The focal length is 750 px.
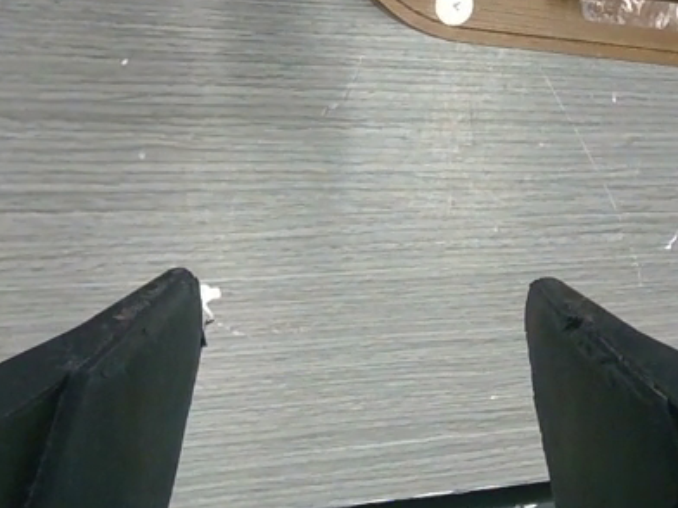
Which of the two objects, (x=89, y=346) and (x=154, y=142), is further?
(x=154, y=142)

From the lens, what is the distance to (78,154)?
0.237 meters

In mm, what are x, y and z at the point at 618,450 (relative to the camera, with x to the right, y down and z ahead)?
(35, 24, 93)

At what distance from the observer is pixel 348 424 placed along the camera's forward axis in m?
0.301

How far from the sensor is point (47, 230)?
24.4 cm

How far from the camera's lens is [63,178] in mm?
238

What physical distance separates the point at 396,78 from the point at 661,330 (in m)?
0.169

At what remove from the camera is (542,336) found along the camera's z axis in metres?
0.131

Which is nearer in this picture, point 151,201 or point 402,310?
point 151,201

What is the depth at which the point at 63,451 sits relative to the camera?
0.283 ft

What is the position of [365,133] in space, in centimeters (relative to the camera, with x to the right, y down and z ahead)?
(1.0, -4.2, 25.6)

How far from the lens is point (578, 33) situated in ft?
0.760

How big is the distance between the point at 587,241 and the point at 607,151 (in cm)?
3.7

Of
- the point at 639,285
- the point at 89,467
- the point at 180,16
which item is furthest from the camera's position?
the point at 639,285

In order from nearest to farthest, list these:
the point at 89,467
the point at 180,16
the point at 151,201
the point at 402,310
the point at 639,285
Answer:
the point at 89,467
the point at 180,16
the point at 151,201
the point at 402,310
the point at 639,285

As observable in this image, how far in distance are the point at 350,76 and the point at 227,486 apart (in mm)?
164

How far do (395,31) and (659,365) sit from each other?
176 mm

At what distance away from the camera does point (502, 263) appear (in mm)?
290

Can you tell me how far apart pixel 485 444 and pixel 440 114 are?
14.7 cm

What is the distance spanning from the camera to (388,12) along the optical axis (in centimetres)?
21.9

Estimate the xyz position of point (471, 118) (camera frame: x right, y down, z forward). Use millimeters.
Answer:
(48, -49, 264)

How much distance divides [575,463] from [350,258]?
16.5 cm

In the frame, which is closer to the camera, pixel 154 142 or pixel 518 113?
pixel 154 142
